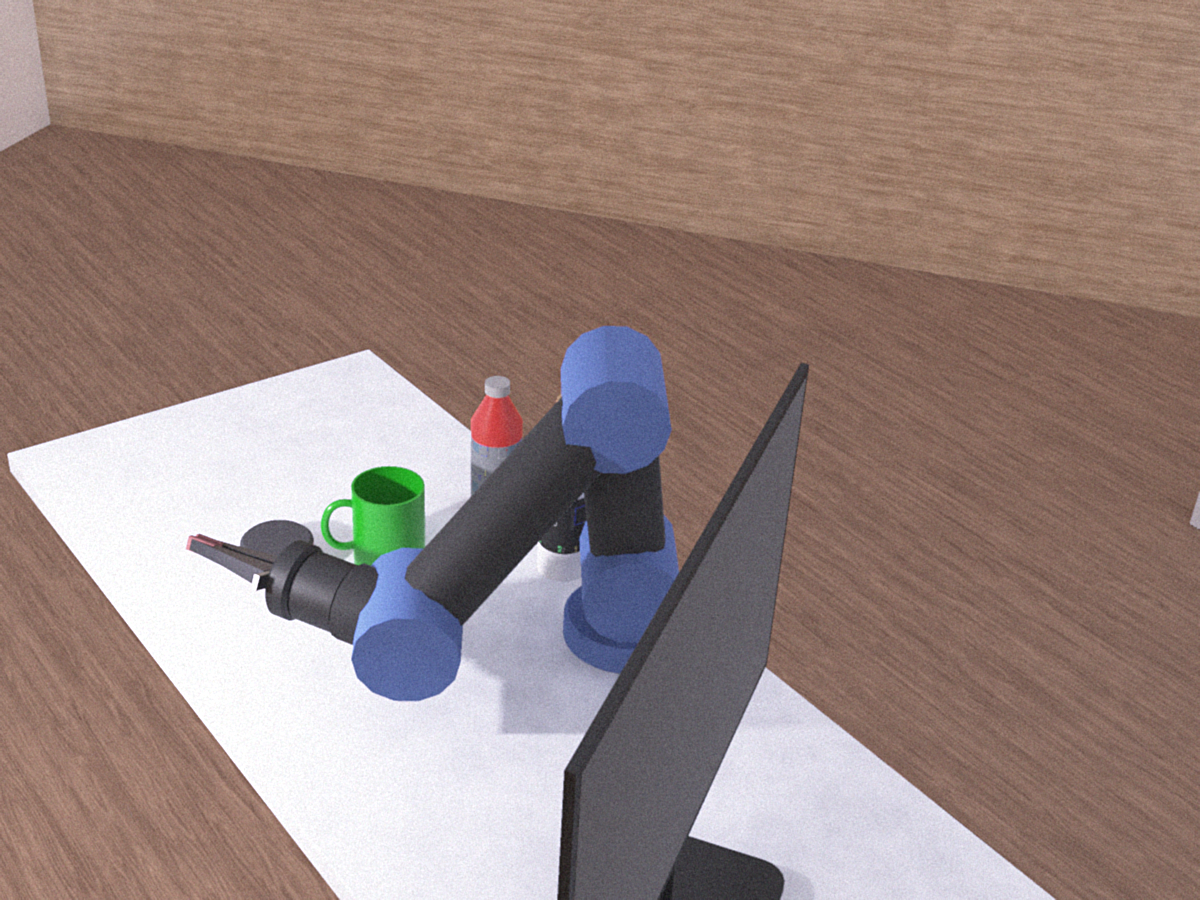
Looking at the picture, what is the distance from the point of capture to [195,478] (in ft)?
6.363

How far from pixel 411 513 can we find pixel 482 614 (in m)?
0.141

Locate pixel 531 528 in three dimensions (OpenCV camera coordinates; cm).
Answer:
(-6.8, 7.8, 152.1)

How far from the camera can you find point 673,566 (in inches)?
64.14

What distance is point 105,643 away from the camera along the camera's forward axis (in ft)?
9.005

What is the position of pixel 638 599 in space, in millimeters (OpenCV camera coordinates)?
(41, 158, 1617)

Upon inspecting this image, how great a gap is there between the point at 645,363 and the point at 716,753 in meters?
0.396

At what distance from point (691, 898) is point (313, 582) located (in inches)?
19.26

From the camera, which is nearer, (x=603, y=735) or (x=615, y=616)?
(x=603, y=735)

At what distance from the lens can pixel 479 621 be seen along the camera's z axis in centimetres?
172.5

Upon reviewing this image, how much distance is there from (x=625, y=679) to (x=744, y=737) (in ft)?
2.092

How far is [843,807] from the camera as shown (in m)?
1.507

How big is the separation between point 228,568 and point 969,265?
3056mm

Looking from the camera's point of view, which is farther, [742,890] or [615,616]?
[615,616]

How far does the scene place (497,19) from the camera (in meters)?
4.266

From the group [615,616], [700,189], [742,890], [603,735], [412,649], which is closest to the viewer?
[603,735]

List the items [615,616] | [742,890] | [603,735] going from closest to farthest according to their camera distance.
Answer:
[603,735]
[742,890]
[615,616]

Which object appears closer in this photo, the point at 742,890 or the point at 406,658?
the point at 742,890

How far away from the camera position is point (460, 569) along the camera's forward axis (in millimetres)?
1511

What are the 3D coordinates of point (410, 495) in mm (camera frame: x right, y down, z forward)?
(-225, 54, 1810)

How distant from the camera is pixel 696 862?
4.670ft

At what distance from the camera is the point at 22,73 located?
4694 millimetres

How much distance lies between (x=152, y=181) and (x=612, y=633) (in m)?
3.336
